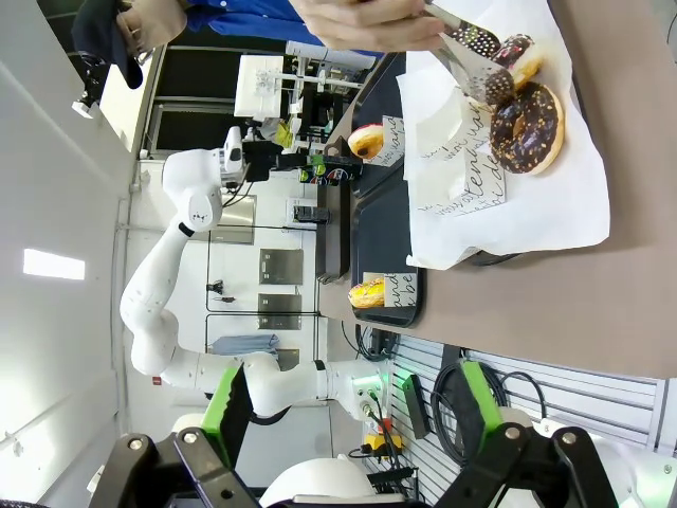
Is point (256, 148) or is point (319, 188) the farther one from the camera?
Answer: Point (319, 188) is further.
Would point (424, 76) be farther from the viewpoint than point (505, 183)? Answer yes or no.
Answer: Yes.
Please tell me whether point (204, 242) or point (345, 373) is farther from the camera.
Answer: Point (204, 242) is the more distant one.
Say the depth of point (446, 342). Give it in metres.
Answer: It's 0.502 m away.
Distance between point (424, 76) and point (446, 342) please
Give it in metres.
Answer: Best guess: 0.367 m.
